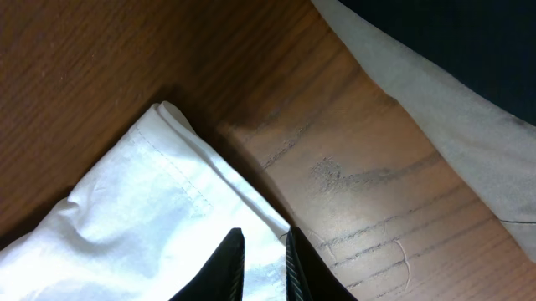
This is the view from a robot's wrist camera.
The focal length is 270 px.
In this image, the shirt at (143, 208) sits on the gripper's left.
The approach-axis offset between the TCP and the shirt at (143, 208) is forty-five millimetres.
